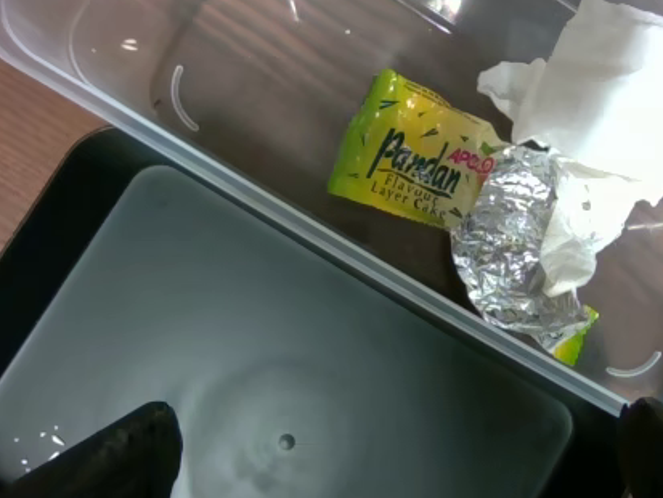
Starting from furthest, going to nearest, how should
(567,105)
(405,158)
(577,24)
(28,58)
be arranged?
(405,158) → (567,105) → (577,24) → (28,58)

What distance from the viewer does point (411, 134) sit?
21.6 centimetres

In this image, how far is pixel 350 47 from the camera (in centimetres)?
25.1

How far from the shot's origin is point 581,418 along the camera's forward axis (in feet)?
0.808

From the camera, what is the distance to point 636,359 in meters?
0.251

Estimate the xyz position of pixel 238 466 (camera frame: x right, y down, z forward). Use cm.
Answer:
(-4.2, 10.1, 25.0)

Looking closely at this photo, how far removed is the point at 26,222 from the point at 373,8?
176 mm

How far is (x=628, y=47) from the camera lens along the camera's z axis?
0.538ft

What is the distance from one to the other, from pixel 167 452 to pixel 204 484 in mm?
171

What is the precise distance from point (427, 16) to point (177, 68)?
0.398 feet

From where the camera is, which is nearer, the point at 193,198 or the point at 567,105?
the point at 567,105

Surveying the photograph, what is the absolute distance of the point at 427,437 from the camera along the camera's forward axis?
250 mm

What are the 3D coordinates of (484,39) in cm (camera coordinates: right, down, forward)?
(7.6, -10.5, 25.1)

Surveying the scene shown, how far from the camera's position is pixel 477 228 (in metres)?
0.228

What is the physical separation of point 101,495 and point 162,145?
4.07 inches

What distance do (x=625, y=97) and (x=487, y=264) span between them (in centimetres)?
8.7

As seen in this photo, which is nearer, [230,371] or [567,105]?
[567,105]

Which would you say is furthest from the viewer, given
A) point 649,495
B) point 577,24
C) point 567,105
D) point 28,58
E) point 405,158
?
point 405,158

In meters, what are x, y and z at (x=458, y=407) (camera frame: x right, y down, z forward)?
(0.062, 0.077, 0.250)

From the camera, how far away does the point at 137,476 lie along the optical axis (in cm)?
8.6

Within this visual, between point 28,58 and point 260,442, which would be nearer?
point 28,58

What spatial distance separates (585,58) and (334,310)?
0.151 meters

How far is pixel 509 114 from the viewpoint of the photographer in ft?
0.773
